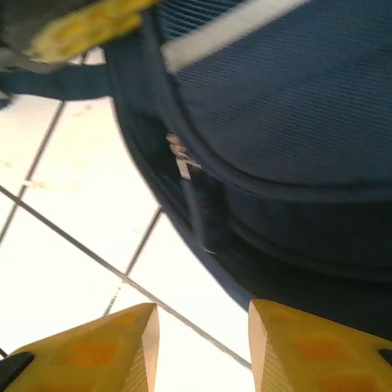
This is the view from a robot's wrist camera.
What's the left-right and up-down distance between where the gripper is pointing and the strap located at <58, 82>? -> 9.5 centimeters to the left, 4.7 centimeters up.
if the hand moves 20 centimeters straight ahead, does it still fall short of the strap located at <58, 82>
Write 1 for yes and 0 for no. -> 0
